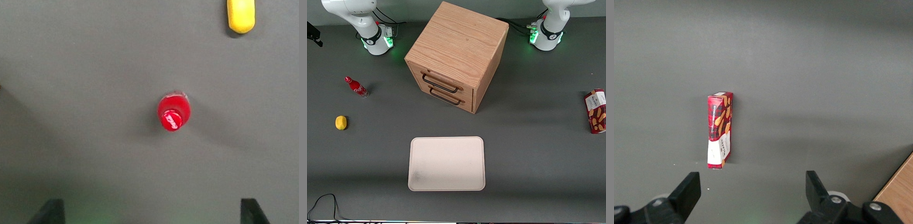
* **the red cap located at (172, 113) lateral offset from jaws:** Right: 0.5 inches
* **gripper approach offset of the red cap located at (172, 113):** 9.3 inches
